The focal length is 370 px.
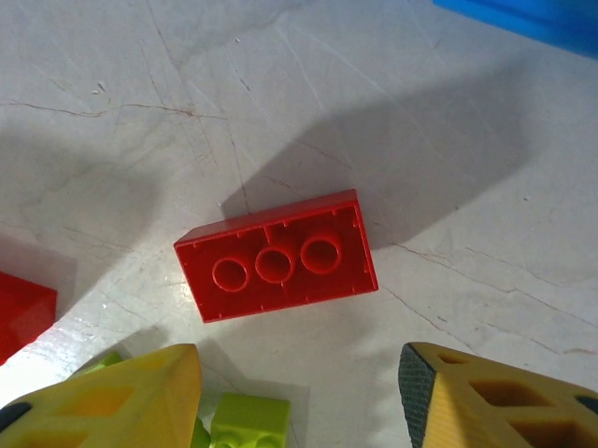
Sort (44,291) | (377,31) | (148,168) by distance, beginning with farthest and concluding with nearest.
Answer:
(44,291) > (148,168) > (377,31)

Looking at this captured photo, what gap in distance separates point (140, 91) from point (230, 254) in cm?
6.9

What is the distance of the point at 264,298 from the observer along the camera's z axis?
0.129 m

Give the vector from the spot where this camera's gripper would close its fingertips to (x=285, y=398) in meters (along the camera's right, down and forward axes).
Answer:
(-0.006, 0.044, 0.074)

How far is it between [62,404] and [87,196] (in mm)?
106

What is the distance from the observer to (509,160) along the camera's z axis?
4.92 inches

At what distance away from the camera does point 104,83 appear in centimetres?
13.5

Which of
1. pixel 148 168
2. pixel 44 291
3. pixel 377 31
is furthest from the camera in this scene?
pixel 44 291

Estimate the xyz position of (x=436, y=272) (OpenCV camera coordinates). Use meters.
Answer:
(0.054, 0.018, 0.140)

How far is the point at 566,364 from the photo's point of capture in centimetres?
14.5

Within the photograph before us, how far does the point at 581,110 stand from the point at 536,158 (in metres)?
0.019

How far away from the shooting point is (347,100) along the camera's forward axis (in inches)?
4.97

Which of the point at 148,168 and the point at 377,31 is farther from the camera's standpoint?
the point at 148,168

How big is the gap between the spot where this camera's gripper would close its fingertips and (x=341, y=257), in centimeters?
3.9

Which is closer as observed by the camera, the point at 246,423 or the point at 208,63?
the point at 208,63

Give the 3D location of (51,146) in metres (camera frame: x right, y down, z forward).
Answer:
(-0.097, -0.032, 0.145)

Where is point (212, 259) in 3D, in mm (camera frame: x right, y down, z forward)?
(-28, 12, 128)

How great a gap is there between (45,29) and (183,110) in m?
0.057

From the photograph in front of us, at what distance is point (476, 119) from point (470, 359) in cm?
8.2

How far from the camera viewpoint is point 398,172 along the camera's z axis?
0.131 meters

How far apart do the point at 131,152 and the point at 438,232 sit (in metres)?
0.121

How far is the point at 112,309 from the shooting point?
0.540 ft

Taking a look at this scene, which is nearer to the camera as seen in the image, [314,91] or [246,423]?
[314,91]

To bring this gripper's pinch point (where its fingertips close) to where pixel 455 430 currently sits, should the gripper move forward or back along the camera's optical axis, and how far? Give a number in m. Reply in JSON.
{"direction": "back", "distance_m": 0.028}

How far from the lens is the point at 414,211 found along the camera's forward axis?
13.4 cm

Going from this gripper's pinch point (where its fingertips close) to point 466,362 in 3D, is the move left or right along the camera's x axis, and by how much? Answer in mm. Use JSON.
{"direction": "right", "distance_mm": 35}

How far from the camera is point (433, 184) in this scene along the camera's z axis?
131 millimetres
